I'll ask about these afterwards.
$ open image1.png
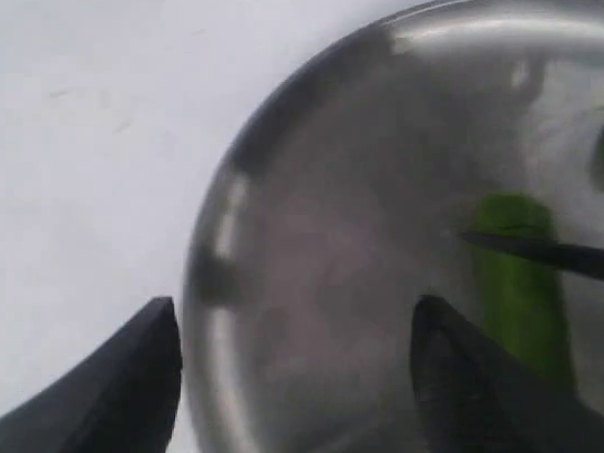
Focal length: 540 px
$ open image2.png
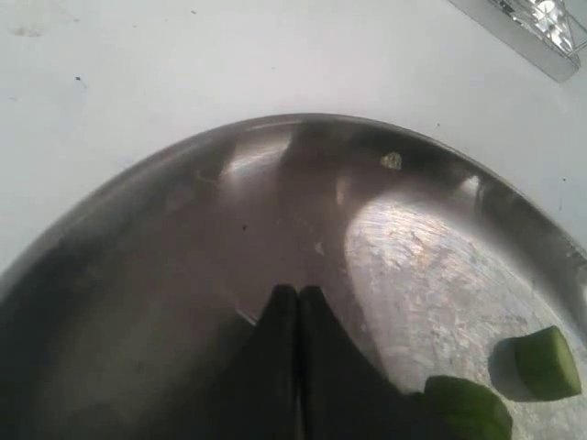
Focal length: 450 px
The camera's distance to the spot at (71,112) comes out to 120 millimetres.
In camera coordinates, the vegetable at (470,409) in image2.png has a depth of 124 millimetres.
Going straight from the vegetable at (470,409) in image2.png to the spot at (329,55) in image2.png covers 139 millimetres.
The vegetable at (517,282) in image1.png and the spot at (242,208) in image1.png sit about 100 millimetres from each other.
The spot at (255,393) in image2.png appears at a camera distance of 70 millimetres.
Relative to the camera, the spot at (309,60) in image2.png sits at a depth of 182 millimetres.
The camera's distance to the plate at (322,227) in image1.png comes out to 207 millimetres.
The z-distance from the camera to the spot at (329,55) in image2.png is 191 millimetres.
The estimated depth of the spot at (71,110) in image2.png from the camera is 120 millimetres.
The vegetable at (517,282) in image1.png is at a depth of 190 millimetres.
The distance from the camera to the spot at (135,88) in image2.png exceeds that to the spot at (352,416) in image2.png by 69 millimetres.
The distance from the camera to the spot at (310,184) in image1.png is 212 millimetres.
